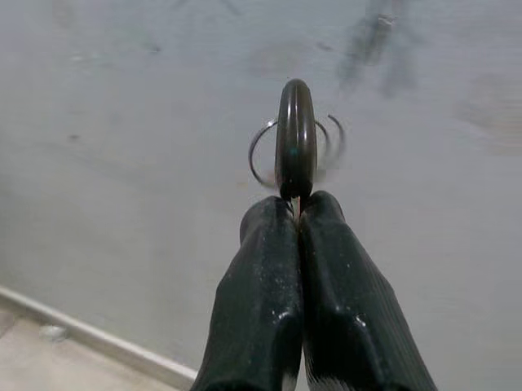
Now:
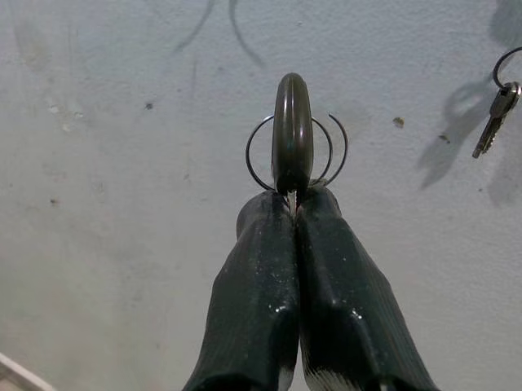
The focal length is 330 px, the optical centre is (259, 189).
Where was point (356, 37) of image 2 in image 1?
out of view
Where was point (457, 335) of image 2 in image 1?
[382, 185]
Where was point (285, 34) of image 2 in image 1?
out of view
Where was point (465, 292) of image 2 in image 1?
[385, 154]
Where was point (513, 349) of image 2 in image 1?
[412, 188]
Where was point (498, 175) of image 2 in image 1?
[399, 73]
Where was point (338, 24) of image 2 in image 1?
out of view
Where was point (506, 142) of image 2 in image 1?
[402, 51]
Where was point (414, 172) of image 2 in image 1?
[352, 75]
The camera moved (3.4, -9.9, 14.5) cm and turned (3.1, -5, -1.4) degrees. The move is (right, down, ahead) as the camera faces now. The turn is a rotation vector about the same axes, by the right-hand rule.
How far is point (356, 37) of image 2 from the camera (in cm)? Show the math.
In image 1: out of view, so can't triangulate
Depth ≈ 23.0 cm
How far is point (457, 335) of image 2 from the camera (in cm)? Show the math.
In image 1: (382, 185)
Lens distortion: small
Corrected for the turn = (382, 185) rotated by (-3.1, 5, 1.4) degrees = (416, 207)
Disparity in y = 207 - 335 = -128 px
Pixels from centre = 207 - 189 = 18 px
Depth = (focal length * move down - pixels from centre * move ahead) / disparity = (330 * (-9.9) - 18 * 14.5) / (-128) = (-3267 - 261) / (-128) = -3528 / (-128) = 27.6 cm
